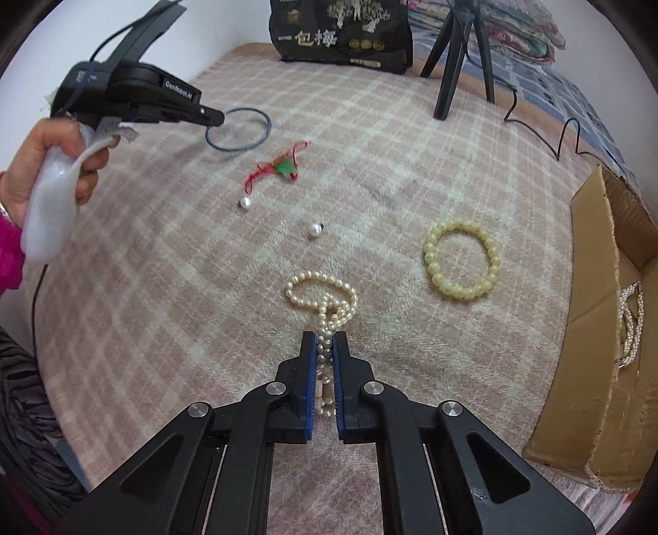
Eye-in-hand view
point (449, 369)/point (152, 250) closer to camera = point (449, 369)
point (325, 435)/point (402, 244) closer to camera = point (325, 435)
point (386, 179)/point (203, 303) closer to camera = point (203, 303)
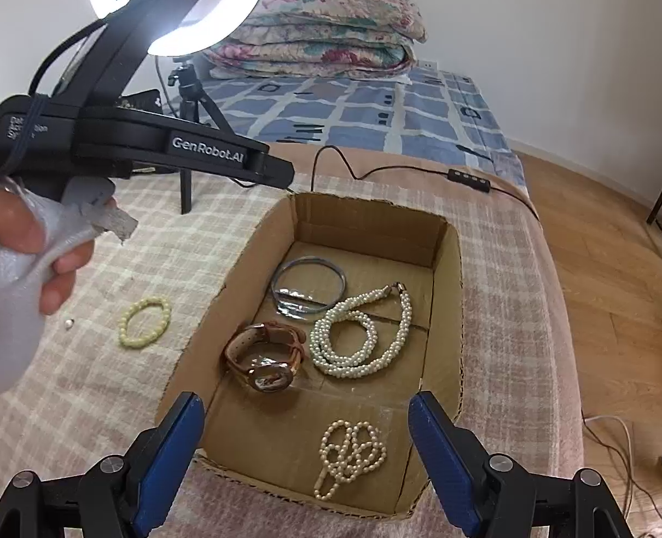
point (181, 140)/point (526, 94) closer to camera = point (181, 140)
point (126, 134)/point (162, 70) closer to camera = point (126, 134)
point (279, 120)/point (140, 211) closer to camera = point (140, 211)
